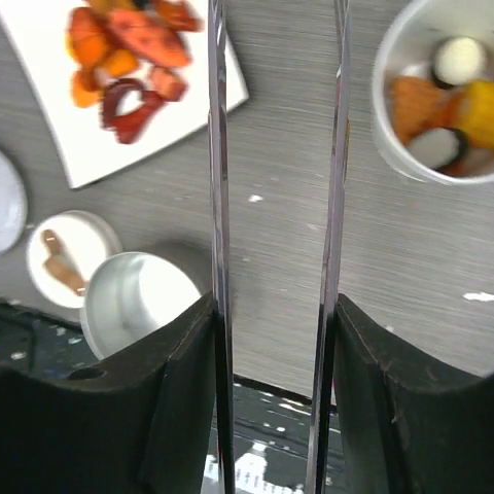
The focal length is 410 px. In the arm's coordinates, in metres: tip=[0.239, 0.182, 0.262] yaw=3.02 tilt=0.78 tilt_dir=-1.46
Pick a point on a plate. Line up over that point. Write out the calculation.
Plate: pixel (92, 153)
Where the gripper would land: (337, 239)
Offset right in the picture: about -0.251 m
Offset up in the picture: about 0.086 m
Picture right, in the arm's axes = (cos(yaw), sin(yaw)) = (cos(3.02), sin(3.02)) = (-0.993, 0.121)
Picture up, in the arm's axes = (-sin(yaw), cos(yaw)) = (-0.121, -0.993)
Move = offset right * picture right + offset up * picture up = -0.251 * (-0.993, 0.121) + 0.086 * (-0.121, -0.993) = (0.239, -0.116) m
New position = tip + move = (0.239, 0.182) + (0.239, -0.116) = (0.478, 0.066) m
Distance to move = sqrt(0.239^2 + (-0.116)^2) = 0.266 m
Already lined up (within 0.02 m)? 0.266 >= 0.02, so no
